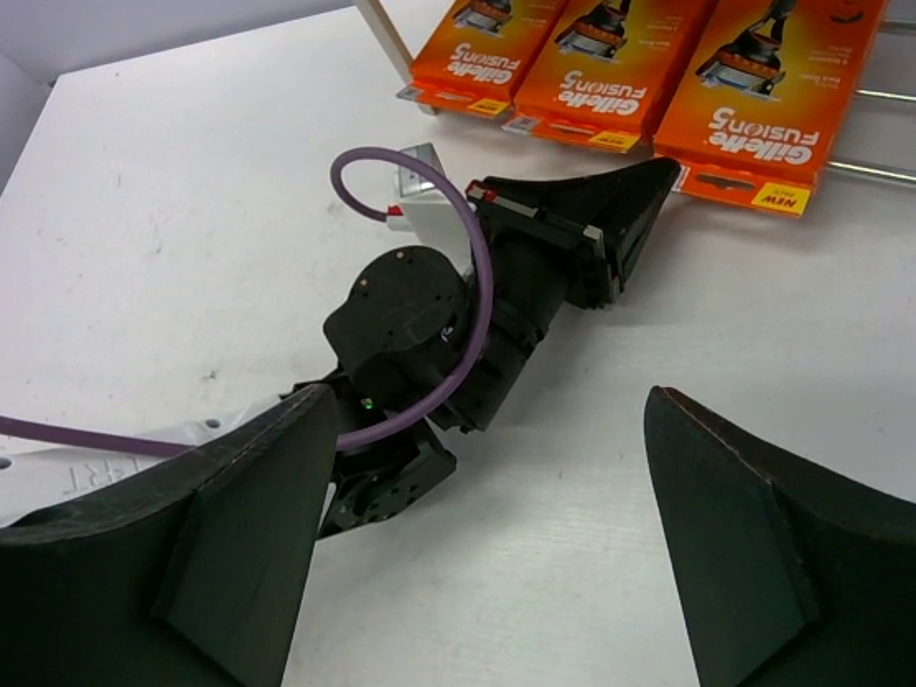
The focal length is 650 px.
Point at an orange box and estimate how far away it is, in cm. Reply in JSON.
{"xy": [755, 112], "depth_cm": 39.3}
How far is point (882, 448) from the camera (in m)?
0.342
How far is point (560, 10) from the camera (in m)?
0.488
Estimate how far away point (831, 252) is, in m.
0.397
